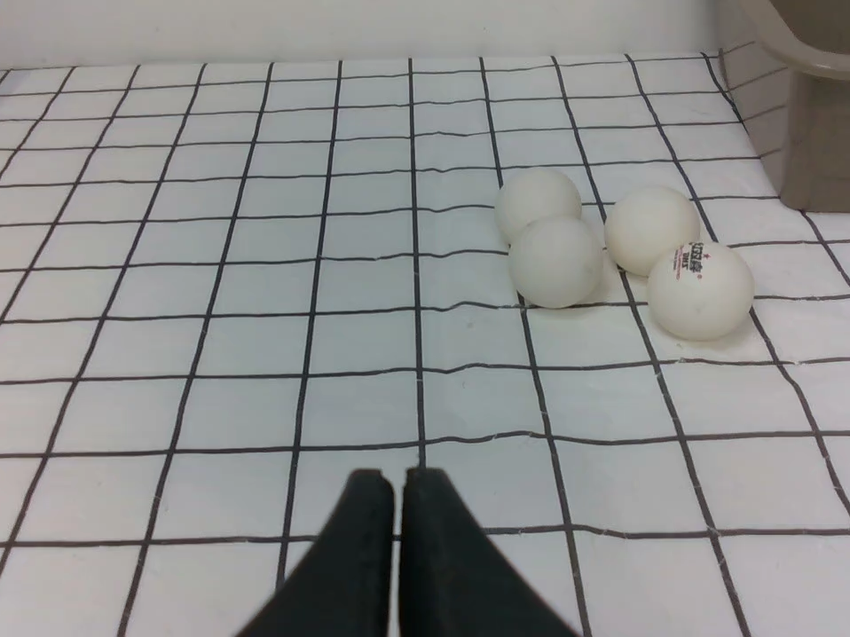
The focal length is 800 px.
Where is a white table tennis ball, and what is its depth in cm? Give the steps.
Location: (701, 283)
Edges: (700, 242), (700, 340)
Span in the image = 340 − 242 = 98 px
Real span ≈ 4.0 cm
Distance = focal length × real span / span in the image = 800 × 4.0 / 98 = 32.7 cm
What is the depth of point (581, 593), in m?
0.25
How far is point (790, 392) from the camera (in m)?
0.32
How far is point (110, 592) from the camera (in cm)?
25.9
